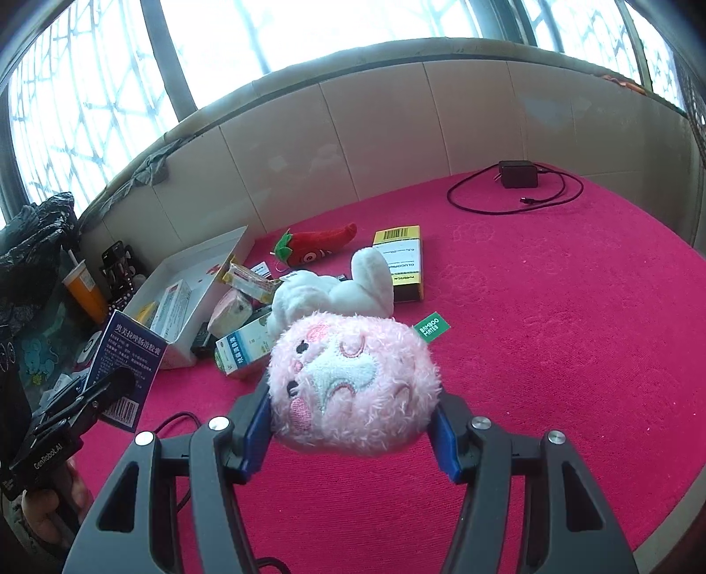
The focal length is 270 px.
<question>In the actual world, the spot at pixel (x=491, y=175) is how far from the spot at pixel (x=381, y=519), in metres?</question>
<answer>0.552 m</answer>
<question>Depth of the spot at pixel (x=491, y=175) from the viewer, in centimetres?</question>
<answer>43.8 cm</answer>
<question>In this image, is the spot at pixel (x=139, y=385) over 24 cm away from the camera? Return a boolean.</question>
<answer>False</answer>
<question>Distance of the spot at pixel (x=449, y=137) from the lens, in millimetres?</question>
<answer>438 mm</answer>
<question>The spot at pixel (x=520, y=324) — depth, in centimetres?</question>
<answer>19.2 cm</answer>
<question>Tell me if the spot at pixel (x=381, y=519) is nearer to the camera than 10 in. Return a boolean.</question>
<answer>True</answer>
